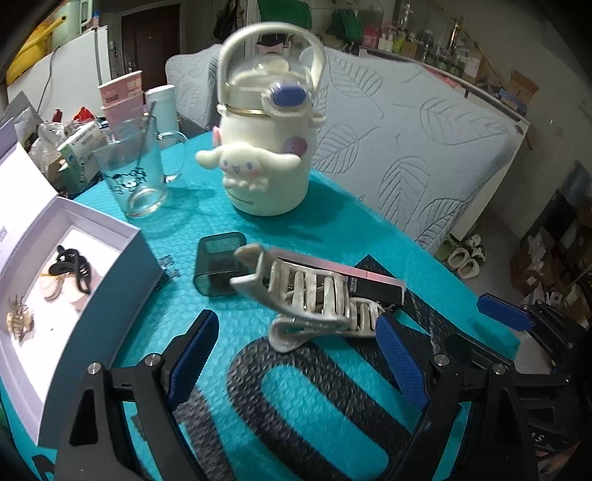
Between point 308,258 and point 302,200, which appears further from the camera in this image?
point 302,200

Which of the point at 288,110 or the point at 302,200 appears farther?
the point at 302,200

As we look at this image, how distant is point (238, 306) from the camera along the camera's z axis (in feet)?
0.597

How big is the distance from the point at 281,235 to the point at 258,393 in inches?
6.00

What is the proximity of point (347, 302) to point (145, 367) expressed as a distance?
0.385ft

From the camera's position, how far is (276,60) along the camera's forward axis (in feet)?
0.459

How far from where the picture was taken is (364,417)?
130mm

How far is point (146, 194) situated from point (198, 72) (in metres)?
0.553

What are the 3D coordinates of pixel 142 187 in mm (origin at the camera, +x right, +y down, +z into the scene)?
(-174, -72, 209)

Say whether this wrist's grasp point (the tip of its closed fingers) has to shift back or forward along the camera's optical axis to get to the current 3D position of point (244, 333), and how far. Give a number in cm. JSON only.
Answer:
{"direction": "forward", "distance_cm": 3.7}

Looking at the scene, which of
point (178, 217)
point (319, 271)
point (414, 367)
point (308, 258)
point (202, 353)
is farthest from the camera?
point (178, 217)

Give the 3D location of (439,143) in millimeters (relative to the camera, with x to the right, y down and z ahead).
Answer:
(220, -163, 266)

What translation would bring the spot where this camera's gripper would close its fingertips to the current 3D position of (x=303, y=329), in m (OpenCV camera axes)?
(0.007, 0.024, 0.031)

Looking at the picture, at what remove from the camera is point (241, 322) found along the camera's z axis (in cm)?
17.3

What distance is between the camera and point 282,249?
207 millimetres

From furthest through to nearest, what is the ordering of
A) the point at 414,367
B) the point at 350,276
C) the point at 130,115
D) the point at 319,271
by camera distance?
the point at 130,115 > the point at 350,276 > the point at 319,271 > the point at 414,367

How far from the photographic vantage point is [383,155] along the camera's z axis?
0.338 metres

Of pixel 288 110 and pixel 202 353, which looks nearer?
pixel 202 353

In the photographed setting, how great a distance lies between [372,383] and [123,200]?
0.314 meters

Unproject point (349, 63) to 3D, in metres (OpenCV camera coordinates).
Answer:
(0.109, -0.375, 0.330)

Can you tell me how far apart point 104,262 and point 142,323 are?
9.7 cm

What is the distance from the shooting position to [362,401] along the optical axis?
138 millimetres

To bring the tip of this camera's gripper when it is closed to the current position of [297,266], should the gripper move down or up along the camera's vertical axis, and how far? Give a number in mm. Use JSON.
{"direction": "up", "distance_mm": 24}

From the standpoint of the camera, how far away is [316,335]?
16.7cm

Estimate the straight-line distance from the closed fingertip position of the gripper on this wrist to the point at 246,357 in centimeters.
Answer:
6.4

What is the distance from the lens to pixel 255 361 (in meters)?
0.154

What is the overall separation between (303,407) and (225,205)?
226 millimetres
